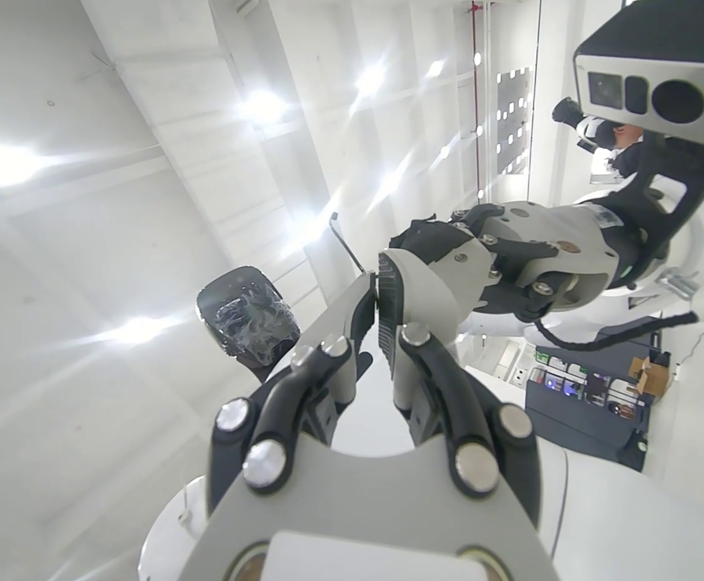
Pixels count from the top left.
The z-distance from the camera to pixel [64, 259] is 3.22 m.
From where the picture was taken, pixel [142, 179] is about 3.35 m away.
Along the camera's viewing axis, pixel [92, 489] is 3.55 m out.
